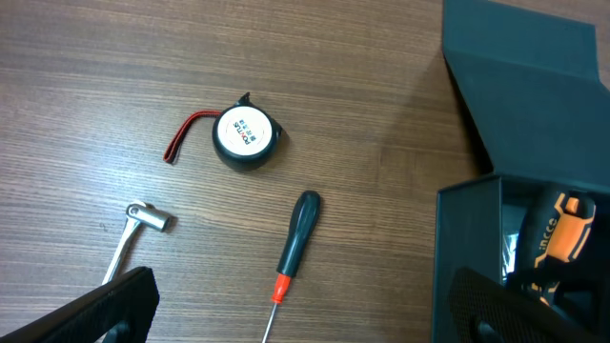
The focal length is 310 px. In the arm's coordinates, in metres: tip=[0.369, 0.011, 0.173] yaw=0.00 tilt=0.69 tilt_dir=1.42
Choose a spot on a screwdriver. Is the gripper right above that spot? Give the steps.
Screwdriver: at (306, 212)
Where the gripper would land: (278, 256)
Offset right in the image ~ 0.022 m
Offset up in the image ~ 0.037 m
Image right, in the arm's axes = (cos(yaw), sin(yaw)) = (cos(0.00), sin(0.00)) = (1.000, 0.000)
Image up, in the arm's axes = (-sin(yaw), cos(yaw)) = (0.000, 1.000)
Move = offset right * image right + offset up * image up = 0.022 * (1.000, 0.000) + 0.037 * (0.000, 1.000) = (0.022, 0.037) m
New position = tip + move = (0.369, 0.011) + (0.022, 0.037) = (0.391, 0.048) m
Distance to move = sqrt(0.022**2 + 0.037**2) = 0.043 m
Lined up (within 0.02 m)? 0.043 >= 0.02, so no
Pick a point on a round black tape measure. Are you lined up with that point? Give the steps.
Round black tape measure: at (246, 131)
Where the gripper would land: (278, 256)
Offset right in the image ~ -0.031 m
Offset up in the image ~ 0.101 m
Image right, in the arm's axes = (cos(yaw), sin(yaw)) = (cos(0.00), sin(0.00)) = (1.000, 0.000)
Image up, in the arm's axes = (-sin(yaw), cos(yaw)) = (0.000, 1.000)
Move = offset right * image right + offset up * image up = -0.031 * (1.000, 0.000) + 0.101 * (0.000, 1.000) = (-0.031, 0.101) m
New position = tip + move = (0.369, 0.011) + (-0.031, 0.101) = (0.338, 0.112) m
Distance to move = sqrt((-0.031)**2 + 0.101**2) = 0.106 m
Lined up (within 0.02 m)? 0.106 >= 0.02, so no
